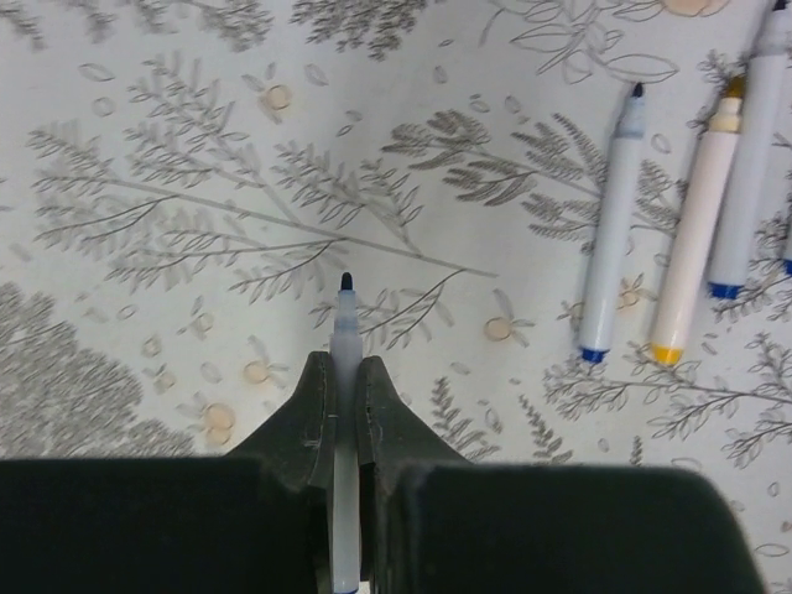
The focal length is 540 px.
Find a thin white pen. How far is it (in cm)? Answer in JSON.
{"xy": [626, 149], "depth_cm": 16.3}
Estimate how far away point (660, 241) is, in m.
0.173
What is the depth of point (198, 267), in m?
0.193
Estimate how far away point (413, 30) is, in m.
0.168
